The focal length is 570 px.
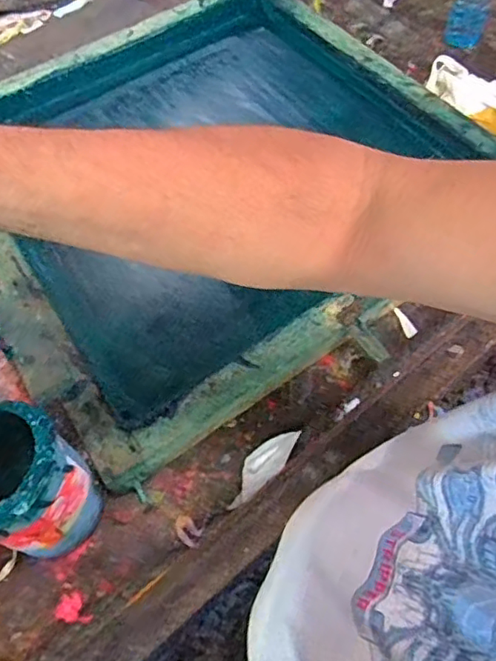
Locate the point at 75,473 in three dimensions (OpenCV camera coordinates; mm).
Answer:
(-150, 122, 516)

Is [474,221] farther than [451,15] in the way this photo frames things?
No

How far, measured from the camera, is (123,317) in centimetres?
69.6

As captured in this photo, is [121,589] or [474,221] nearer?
[474,221]

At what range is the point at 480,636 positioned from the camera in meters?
0.278

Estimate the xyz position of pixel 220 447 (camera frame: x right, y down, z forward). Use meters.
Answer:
(-0.029, 0.121, 0.622)

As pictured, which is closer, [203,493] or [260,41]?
[203,493]

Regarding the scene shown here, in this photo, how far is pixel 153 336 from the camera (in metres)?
0.689

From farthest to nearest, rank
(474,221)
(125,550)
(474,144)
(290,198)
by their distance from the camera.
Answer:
(474,144)
(125,550)
(290,198)
(474,221)

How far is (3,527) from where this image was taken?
448 mm

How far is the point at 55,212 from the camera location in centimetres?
30.0

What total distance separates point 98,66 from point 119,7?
25.0 centimetres

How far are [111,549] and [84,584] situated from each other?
0.037 metres

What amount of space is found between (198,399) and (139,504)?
119 mm

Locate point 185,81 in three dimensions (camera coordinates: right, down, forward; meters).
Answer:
(-0.101, -0.408, 0.903)

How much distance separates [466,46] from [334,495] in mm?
812

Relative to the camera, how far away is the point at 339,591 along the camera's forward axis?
0.387 meters

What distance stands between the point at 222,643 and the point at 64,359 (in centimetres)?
106.2

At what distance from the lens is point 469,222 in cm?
28.1

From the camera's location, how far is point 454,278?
0.296 m

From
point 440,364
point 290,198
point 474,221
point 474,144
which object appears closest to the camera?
point 474,221

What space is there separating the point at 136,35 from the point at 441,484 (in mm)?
867

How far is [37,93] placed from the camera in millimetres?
875
